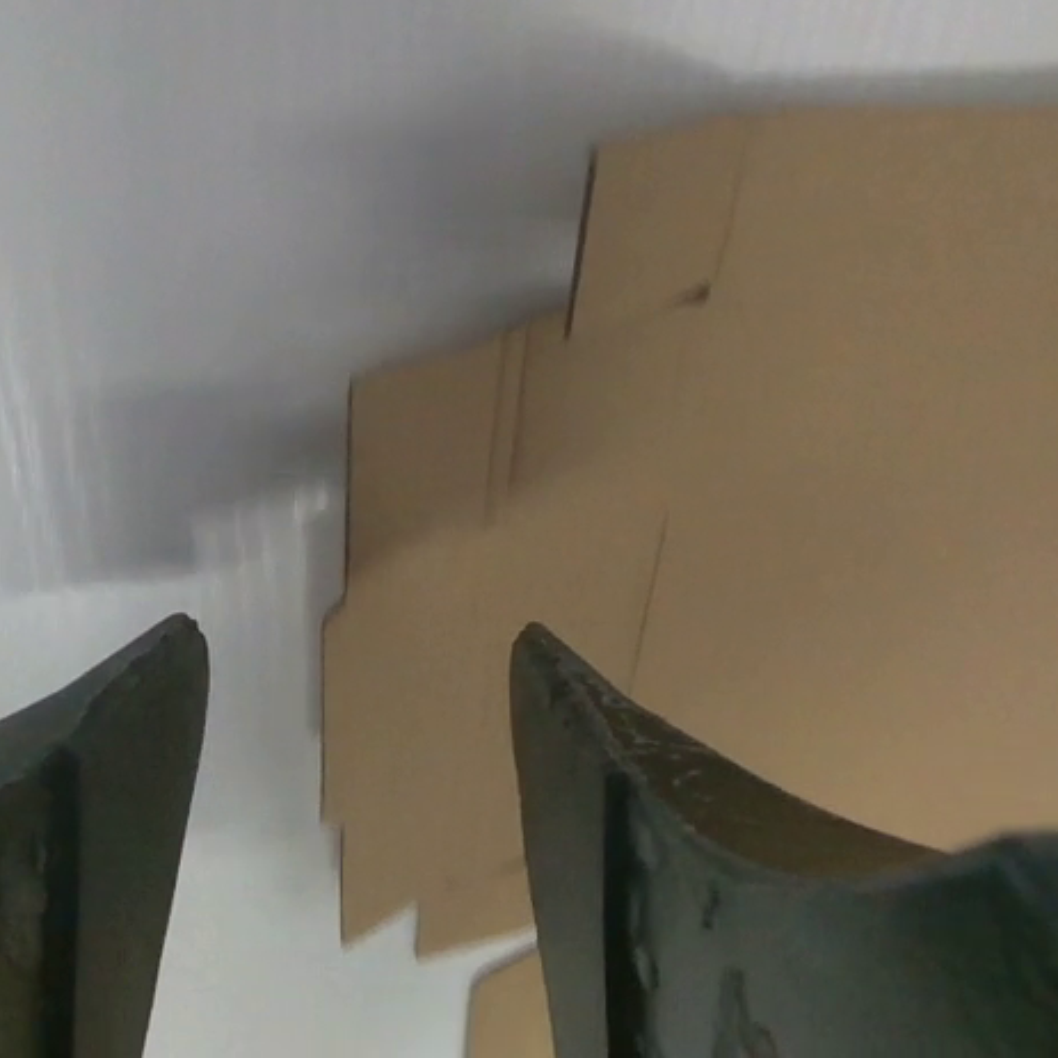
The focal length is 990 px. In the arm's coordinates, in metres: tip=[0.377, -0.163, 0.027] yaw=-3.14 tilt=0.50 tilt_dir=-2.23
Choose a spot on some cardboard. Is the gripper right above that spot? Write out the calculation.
Cardboard: pixel (926, 430)
Going straight down, the gripper lands at: (323, 570)
Error right in the image ≈ 0.116 m
Error up in the image ≈ 0.014 m
Image right, in the arm's axes = (cos(yaw), sin(yaw)) = (cos(-3.14), sin(-3.14)) = (-1.000, -0.002)
Image up, in the arm's axes = (-sin(yaw), cos(yaw)) = (0.002, -1.000)
Move = error right × image right + error up × image up = 0.116 × (-1.000, -0.002) + 0.014 × (0.002, -1.000) = (-0.116, -0.014) m
New position = tip + move = (0.377, -0.163) + (-0.116, -0.014) = (0.261, -0.177) m
Length of the move = √((-0.116)² + (-0.014)²) = 0.117 m
Lined up (within 0.02 m)? 0.117 ≥ 0.02, so no
